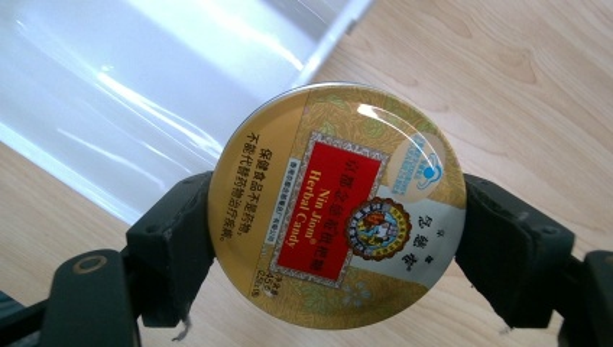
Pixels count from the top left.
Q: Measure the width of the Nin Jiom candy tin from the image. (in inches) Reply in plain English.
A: The Nin Jiom candy tin measures 2.7 inches across.
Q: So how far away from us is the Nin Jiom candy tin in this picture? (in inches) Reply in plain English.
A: The distance from the camera to the Nin Jiom candy tin is 3.2 inches.
